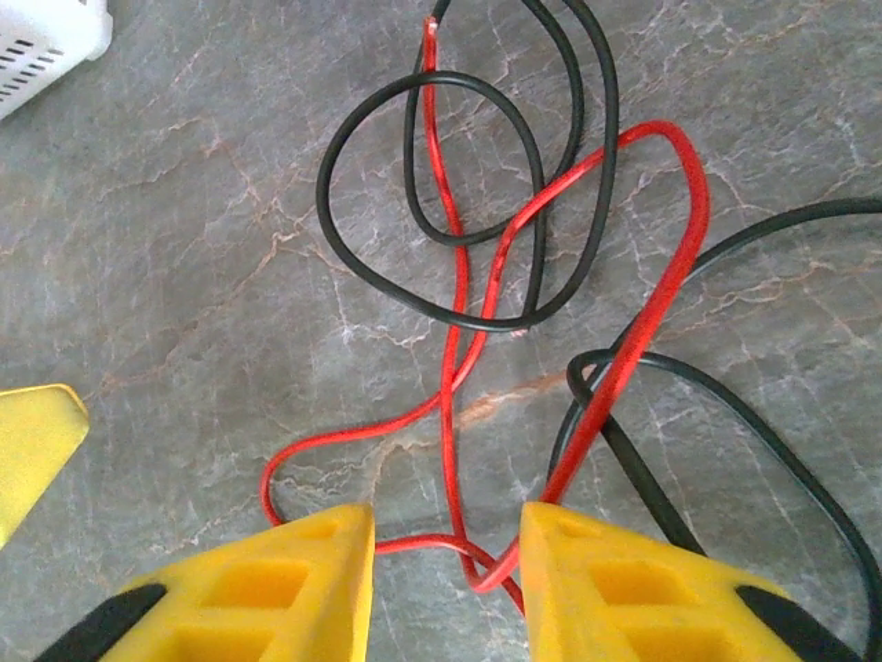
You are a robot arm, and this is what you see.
Report fingertip-to-white basket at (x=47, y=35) range.
=> 12.9 inches
